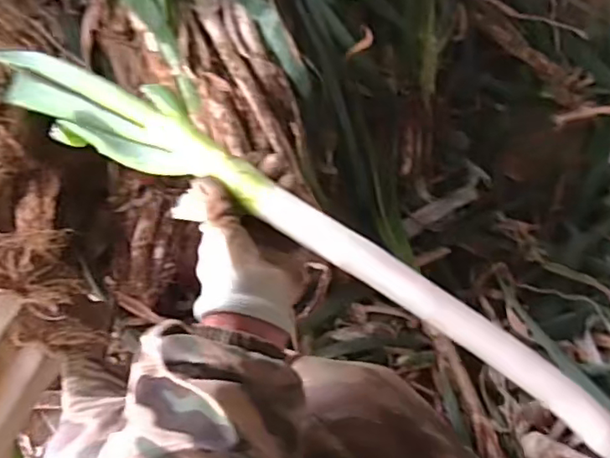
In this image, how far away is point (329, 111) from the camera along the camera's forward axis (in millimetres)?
832

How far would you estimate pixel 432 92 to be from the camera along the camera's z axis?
1002 mm

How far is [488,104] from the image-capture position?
1.031 m

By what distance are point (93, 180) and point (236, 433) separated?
0.662 m

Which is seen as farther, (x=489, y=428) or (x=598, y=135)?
(x=598, y=135)

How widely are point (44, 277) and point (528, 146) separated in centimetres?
76.8

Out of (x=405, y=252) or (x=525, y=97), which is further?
(x=525, y=97)

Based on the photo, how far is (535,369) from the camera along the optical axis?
385mm

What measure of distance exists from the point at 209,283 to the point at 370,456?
0.577 feet

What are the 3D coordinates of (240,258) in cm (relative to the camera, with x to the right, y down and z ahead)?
(-4.4, 2.1, 41.6)

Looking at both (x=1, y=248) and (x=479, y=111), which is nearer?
(x=1, y=248)

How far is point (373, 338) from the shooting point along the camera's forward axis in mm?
836

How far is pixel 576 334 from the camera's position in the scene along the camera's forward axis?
2.596ft

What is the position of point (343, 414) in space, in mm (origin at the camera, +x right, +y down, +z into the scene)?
(31, 143, 444)

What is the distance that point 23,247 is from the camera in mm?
628

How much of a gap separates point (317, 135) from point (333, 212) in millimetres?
110

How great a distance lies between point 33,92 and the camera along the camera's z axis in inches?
23.96

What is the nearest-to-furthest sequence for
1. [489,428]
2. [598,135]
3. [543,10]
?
[489,428], [598,135], [543,10]

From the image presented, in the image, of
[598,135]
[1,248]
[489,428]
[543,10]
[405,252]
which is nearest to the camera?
[1,248]

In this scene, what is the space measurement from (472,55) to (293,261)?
769 millimetres

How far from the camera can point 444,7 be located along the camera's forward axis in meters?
1.053

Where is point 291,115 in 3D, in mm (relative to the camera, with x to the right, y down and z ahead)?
(-16, -145, 765)

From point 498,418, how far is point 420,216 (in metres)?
0.330
